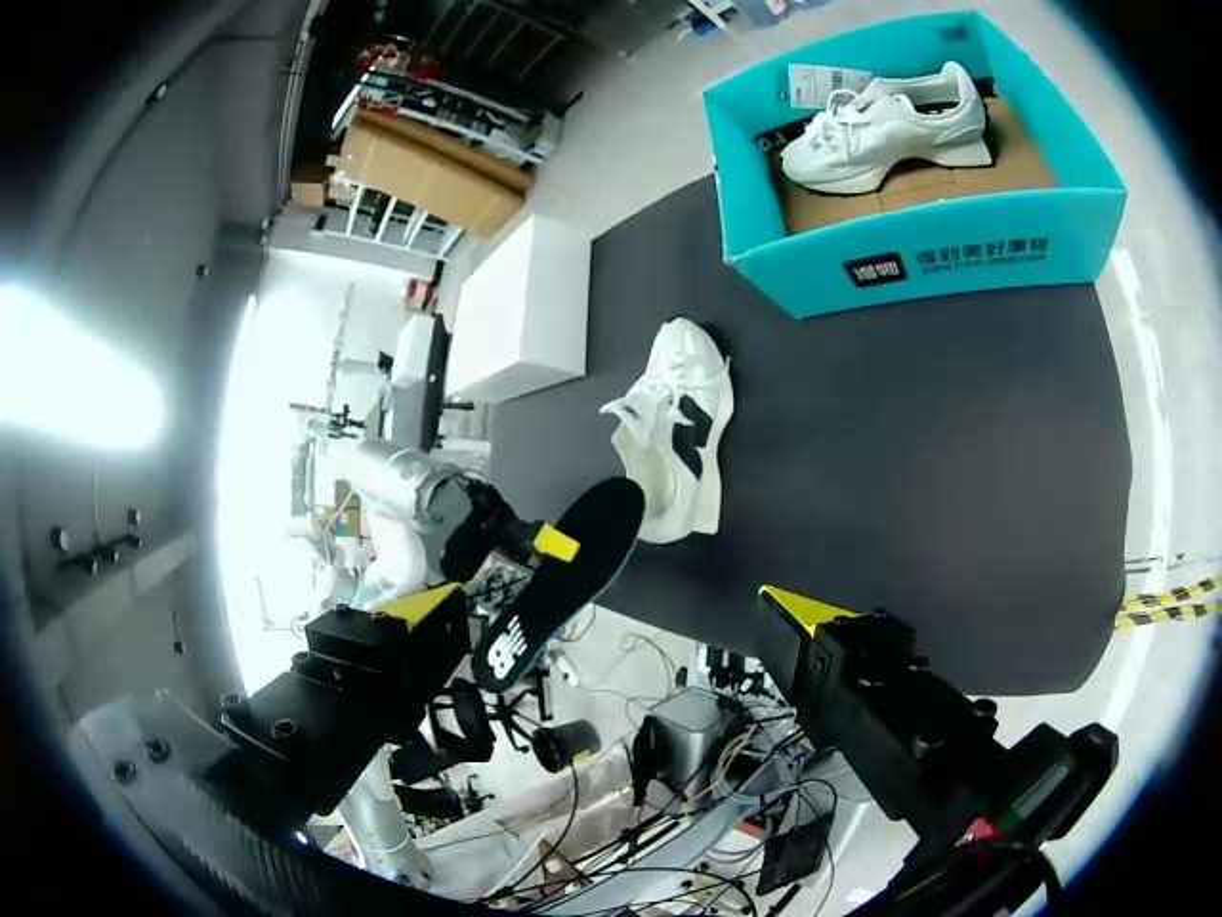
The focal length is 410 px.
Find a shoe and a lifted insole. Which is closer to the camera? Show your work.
Shoe: pixel (669, 423), depth ≈ 46.2 cm
Lifted insole: pixel (556, 583), depth ≈ 36.7 cm
Compare the depths: 36.7 < 46.2
Closer to the camera: lifted insole
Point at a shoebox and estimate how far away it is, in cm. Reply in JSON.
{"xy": [917, 251], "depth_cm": 23.6}
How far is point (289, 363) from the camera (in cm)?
333.3
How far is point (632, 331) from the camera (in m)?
0.646
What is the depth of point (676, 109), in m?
1.637
